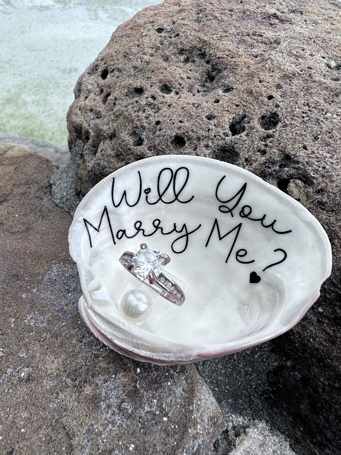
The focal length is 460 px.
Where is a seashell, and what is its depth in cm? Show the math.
Pixel: (207, 253)
Edge pixels: (70, 249), (330, 268)
Size in the image = √((330 - 70)² + (268 - 249)²) = 261 px
Real size ≈ 7.6 cm
Depth = focal length × real size / size in the image = 460 × 7.6 / 261 = 13.4 cm
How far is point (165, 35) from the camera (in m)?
0.169
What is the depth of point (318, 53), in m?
0.154
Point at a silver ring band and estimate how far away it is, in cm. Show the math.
Pixel: (159, 282)
Edge pixels: (120, 257), (184, 301)
Size in the image = √((184 - 120)² + (301 - 257)²) = 78 px
Real size ≈ 2.3 cm
Depth = focal length × real size / size in the image = 460 × 2.3 / 78 = 13.6 cm
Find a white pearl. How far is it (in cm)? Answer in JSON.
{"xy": [136, 305], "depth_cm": 12.8}
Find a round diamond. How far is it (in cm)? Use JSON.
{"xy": [148, 262], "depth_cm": 13.4}
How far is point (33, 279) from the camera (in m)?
0.151
